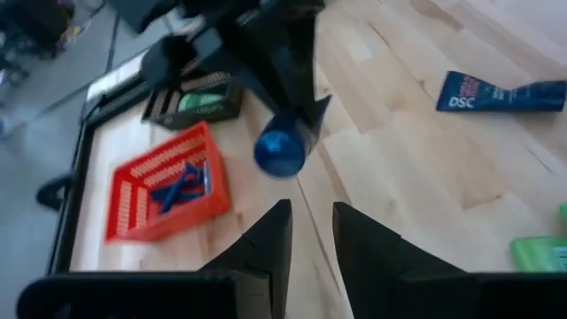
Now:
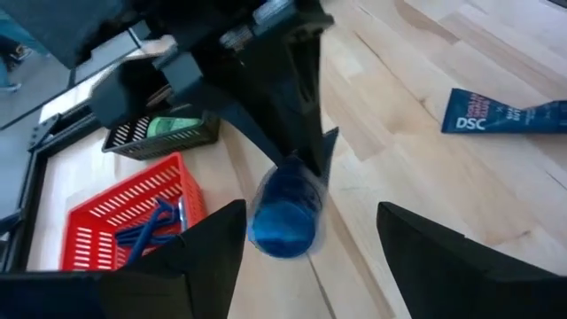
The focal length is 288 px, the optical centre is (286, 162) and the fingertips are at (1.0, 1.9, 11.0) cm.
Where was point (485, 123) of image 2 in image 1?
[473, 102]
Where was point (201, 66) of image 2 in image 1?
[222, 37]
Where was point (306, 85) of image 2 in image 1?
[298, 55]
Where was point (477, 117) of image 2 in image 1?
[468, 96]
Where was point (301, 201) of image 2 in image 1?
[293, 135]
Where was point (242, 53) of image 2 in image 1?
[252, 28]
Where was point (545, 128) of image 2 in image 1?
[526, 106]
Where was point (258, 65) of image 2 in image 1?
[263, 37]
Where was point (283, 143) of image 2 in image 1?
[282, 101]
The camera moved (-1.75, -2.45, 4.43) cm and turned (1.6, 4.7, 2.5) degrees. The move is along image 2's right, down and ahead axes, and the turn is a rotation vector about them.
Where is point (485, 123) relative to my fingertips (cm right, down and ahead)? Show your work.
In image 1: (473, 102)
Lens distortion: small
With the camera's turn undone = (473, 102) rotated by (-1.6, -4.7, -2.5) degrees = (438, 106)
Parallax in x = 438 - 485 = -47 px
Pixels from centre = 438 - 286 = 152 px
Depth = (focal length × move right - pixels from centre × move ahead) / parallax = (288 × (-1.75) - 152 × 4.43) / (-47) = (-504 - 673.36) / (-47) = -1177.36 / (-47) = 25.1 cm
Right of the camera ≈ 17.6 cm
Down from the camera ≈ -3.4 cm
Offset = (right, down, depth) - fingertips = (17.6, -3.4, 25.1) - (1.0, 1.9, 11.0) = (16.6, -5.3, 14.1) cm
Between the fingers? no
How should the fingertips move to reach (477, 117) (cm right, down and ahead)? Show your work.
In image 1: (468, 96)
Lens distortion: small
With the camera's turn undone = (468, 96) rotated by (-1.6, -4.7, -2.5) degrees = (433, 100)
Parallax in x = 433 - 477 = -44 px
Pixels from centre = 433 - 286 = 147 px
Depth = (focal length × move right - pixels from centre × move ahead) / parallax = (288 × (-1.75) - 147 × 4.43) / (-44) = (-504 - 651.21) / (-44) = -1155.21 / (-44) = 26.3 cm
Right of the camera ≈ 17.7 cm
Down from the camera ≈ -4.2 cm
Offset = (right, down, depth) - fingertips = (17.7, -4.2, 26.3) - (1.0, 1.9, 11.0) = (16.7, -6.1, 15.3) cm
Between the fingers? no
